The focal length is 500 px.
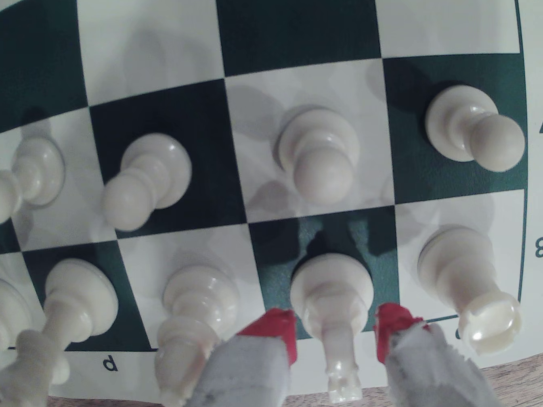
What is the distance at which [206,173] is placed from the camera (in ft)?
0.404

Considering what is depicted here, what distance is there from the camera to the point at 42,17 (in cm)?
11.0

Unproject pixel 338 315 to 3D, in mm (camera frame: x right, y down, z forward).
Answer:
(15, 26, 113)

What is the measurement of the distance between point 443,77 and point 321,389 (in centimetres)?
9.8

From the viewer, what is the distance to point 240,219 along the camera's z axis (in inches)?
4.99

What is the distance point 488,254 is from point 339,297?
4.1cm

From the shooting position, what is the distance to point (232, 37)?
11.1cm

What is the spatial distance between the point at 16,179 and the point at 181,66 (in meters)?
0.050

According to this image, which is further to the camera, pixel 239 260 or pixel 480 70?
pixel 239 260

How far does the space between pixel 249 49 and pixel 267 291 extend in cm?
6.4

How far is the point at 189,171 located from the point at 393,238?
0.179ft

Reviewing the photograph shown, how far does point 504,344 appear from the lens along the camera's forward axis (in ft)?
0.317

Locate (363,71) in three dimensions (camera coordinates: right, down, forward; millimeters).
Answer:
(21, -31, 112)

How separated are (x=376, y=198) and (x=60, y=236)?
0.090 m

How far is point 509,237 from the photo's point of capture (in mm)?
124

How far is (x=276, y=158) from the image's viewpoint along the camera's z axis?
0.121 meters

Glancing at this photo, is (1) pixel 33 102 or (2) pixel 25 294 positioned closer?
(1) pixel 33 102

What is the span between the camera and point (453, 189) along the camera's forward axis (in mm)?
120

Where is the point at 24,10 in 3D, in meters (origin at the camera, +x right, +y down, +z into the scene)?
(-0.072, -0.054, 0.110)

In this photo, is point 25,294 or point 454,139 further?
point 25,294

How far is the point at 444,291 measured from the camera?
11.4 centimetres
